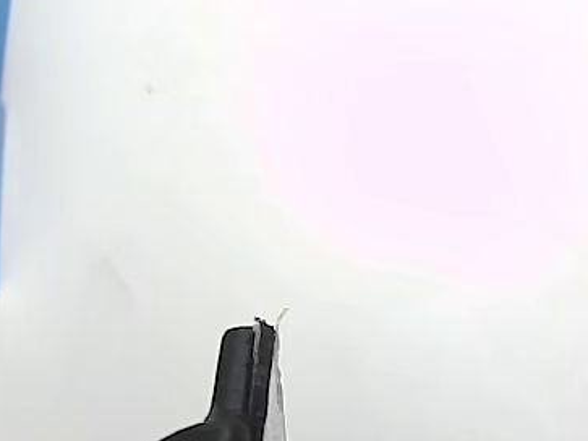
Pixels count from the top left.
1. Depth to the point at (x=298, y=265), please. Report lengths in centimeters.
26.0 cm
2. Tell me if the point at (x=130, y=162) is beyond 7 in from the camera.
yes
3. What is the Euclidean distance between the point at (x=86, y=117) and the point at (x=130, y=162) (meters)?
0.017 m
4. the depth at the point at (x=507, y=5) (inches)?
11.2 in
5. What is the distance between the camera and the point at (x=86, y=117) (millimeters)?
274 mm
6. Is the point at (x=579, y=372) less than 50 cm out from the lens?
yes
